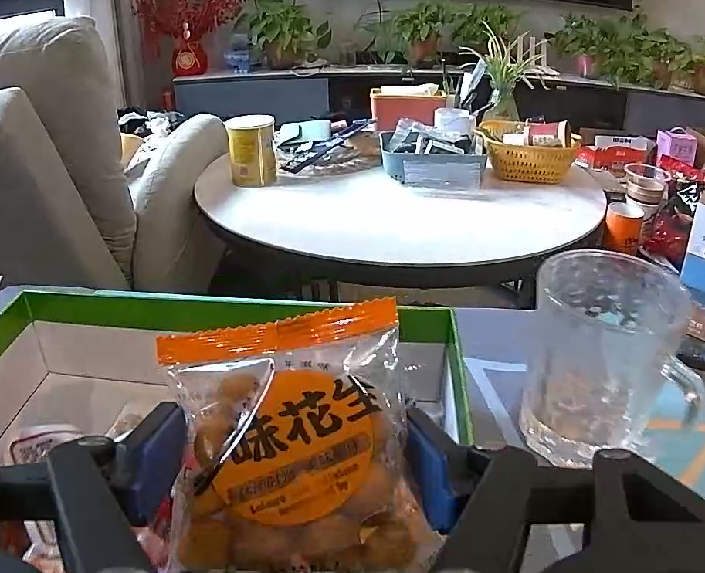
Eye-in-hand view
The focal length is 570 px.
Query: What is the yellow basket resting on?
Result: The round table
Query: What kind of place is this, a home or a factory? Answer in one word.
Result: Home
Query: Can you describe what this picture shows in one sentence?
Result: A gripper holds a clear and orange snack packet over an open green-edged box, with a glass mug beside it and a cluttered round table, a pale armchair and potted plants behind.
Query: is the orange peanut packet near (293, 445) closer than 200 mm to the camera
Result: yes
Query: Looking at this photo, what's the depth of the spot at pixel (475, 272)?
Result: Looks like 737 mm.
